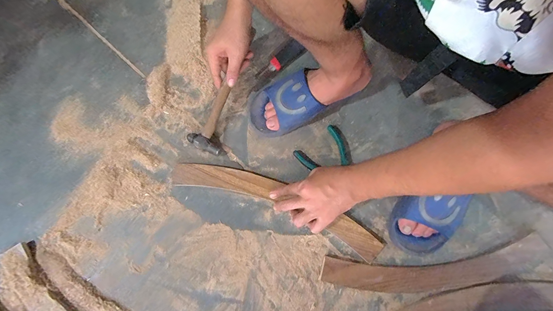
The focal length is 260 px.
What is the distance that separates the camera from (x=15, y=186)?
1.792 ft

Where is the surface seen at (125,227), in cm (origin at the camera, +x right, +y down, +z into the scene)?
(-30.7, 14.6, 52.2)

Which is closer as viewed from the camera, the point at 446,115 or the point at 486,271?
the point at 486,271

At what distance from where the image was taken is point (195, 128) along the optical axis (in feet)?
1.89

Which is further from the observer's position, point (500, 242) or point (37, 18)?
point (37, 18)

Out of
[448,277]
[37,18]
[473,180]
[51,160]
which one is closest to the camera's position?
[473,180]

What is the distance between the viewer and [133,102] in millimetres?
589

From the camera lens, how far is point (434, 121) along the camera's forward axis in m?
0.58

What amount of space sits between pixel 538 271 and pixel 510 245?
0.07m

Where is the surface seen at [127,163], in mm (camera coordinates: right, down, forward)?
(-320, 17, 552)

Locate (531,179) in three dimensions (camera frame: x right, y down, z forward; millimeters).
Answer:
(229, 22, 231)

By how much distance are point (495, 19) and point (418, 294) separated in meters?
0.47

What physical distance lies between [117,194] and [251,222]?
286 mm

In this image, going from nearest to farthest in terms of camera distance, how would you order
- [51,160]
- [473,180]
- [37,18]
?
[473,180], [51,160], [37,18]

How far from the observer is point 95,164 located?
21.63 inches

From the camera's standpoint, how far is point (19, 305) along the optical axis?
1.550ft

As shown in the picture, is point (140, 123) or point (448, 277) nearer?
point (448, 277)

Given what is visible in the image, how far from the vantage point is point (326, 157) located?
21.91 inches

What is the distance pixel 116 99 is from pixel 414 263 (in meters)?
0.73

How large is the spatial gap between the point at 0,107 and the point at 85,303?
1.582 feet

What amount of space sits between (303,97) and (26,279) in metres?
0.62

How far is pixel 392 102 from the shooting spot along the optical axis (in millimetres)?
593

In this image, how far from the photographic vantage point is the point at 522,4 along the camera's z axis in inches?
8.07
